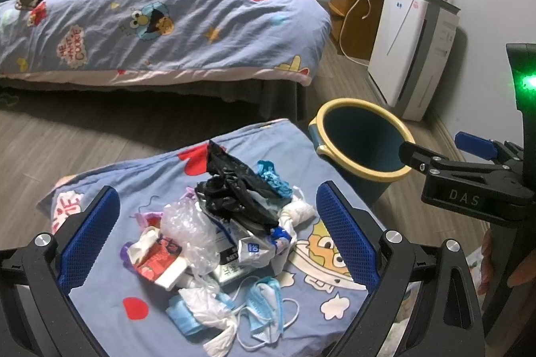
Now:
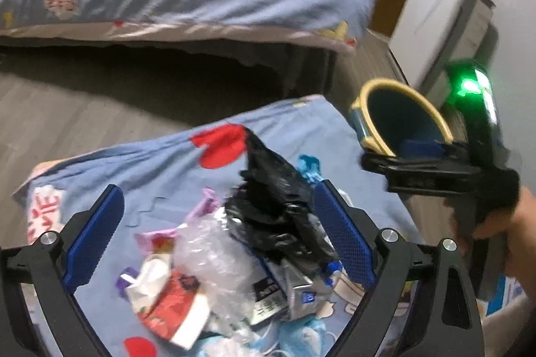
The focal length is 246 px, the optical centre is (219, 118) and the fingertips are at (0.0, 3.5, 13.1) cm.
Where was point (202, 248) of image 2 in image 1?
[178, 216]
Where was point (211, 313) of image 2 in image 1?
[187, 268]
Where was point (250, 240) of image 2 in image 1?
[210, 210]
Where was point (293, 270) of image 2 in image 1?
[240, 227]
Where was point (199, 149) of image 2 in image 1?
[183, 161]
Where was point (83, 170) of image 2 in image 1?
[98, 179]
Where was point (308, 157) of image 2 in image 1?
[264, 162]
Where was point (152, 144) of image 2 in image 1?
[149, 160]
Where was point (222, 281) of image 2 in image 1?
[193, 240]
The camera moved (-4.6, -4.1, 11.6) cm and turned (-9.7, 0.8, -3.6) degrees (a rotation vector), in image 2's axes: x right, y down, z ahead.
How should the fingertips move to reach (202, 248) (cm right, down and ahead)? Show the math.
Match in image 1: (178, 216)
Lens distortion: significant, but it mostly cancels in the depth
With the camera's turn undone = (178, 216) rotated by (9.7, -0.8, 3.6) degrees = (172, 168)
Shift in y = 168 - 248 = -80 px
Pixels from centre = 168 - 118 = 50 px
Depth = (focal length × move down - pixels from centre × move ahead) / shift = (246 × (-4.1) - 50 × 11.6) / (-80) = (-1008.6 - 580) / (-80) = -1588.6 / (-80) = 19.9 cm
Right of the camera ≈ -1.5 cm
Down from the camera ≈ 11.7 cm
From the fingertips = (right, down, depth) - fingertips = (-1.5, 11.7, 19.9) - (0.0, 3.5, 13.1) = (-1.5, 8.2, 6.8) cm
Between the fingers? no
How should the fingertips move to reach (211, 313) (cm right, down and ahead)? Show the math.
Match in image 1: (187, 268)
Lens distortion: too large to triangulate
Depth ≈ 18.4 cm
Right of the camera ≈ -0.8 cm
Down from the camera ≈ 19.1 cm
From the fingertips = (right, down, depth) - fingertips = (-0.8, 19.1, 18.4) - (0.0, 3.5, 13.1) = (-0.8, 15.6, 5.3) cm
Between the fingers? no
